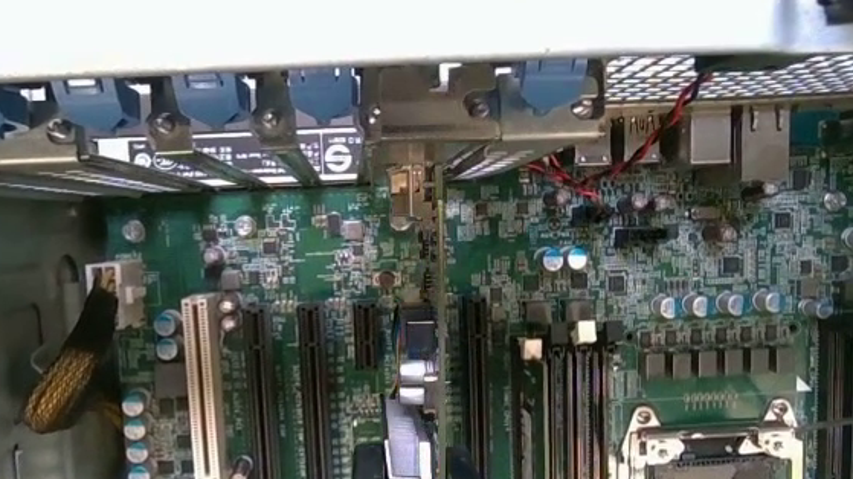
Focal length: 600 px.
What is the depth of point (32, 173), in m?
0.13
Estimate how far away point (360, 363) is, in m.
0.23
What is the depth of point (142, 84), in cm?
11.1
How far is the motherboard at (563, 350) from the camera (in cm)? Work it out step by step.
Actual span ≈ 28.3 cm
Endpoints: (118, 350), (844, 350)
Span in the image = 844 - 118 = 726 px
Distance from the camera = focal length · actual span / span in the image = 600 · 28.3 / 726 = 23.4 cm
